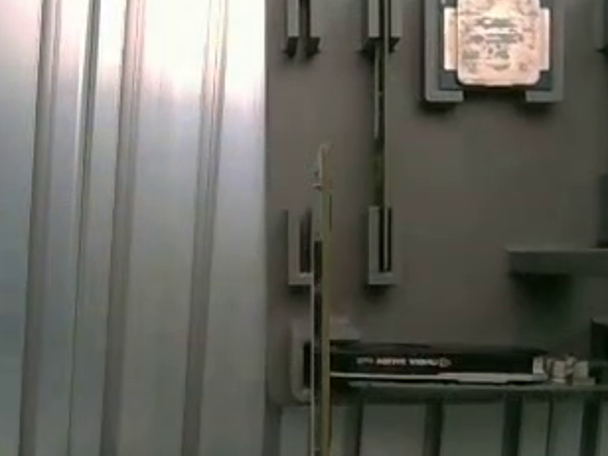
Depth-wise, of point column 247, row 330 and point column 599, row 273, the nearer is point column 599, row 273.
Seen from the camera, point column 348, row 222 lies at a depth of 371mm.
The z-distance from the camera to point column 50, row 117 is 373mm.
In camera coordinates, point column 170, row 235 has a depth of 374mm.
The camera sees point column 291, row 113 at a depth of 374mm.
